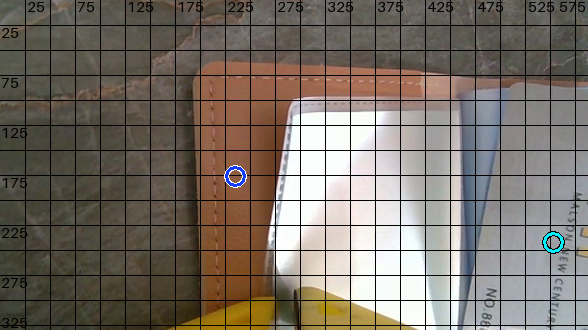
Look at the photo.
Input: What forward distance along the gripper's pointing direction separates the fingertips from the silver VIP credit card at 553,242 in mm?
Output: 20 millimetres
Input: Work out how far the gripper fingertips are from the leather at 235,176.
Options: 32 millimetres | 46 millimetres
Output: 32 millimetres
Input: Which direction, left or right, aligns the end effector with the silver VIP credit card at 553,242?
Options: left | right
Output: right
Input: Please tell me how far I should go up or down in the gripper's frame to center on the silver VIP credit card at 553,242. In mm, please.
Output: up 4 millimetres
